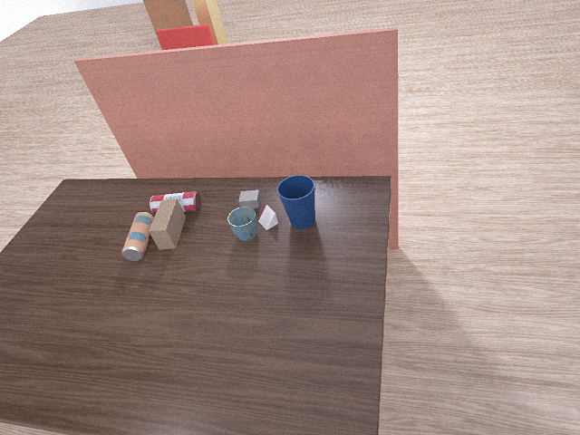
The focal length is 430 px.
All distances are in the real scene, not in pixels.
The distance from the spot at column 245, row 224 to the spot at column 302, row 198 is 19.7 centimeters.
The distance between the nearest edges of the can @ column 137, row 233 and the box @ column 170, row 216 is 2.7 centimeters.
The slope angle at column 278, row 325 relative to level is 0 degrees.
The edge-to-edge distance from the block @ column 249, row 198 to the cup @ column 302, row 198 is 10.1 centimeters.
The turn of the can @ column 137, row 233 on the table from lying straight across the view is 90 degrees.
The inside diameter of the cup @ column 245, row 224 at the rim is 6.6 centimeters.
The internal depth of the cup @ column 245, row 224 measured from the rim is 6.0 centimeters.
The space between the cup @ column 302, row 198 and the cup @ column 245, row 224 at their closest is 7.1 centimeters.
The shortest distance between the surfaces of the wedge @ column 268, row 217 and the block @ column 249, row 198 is 3.8 centimeters.
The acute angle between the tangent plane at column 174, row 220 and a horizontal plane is 88 degrees.
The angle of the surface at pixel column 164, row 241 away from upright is 0 degrees.
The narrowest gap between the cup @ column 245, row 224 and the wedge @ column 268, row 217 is 1.8 centimeters.
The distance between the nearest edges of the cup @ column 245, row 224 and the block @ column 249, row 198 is 6.1 centimeters.
